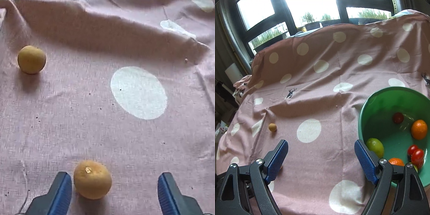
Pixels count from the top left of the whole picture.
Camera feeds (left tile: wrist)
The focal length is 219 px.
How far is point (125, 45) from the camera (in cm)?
24.7
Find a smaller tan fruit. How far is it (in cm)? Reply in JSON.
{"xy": [32, 59], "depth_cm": 17.4}
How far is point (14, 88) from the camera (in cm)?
17.4
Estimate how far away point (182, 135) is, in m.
0.221
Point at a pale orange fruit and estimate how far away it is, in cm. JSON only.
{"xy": [92, 184], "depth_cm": 13.9}
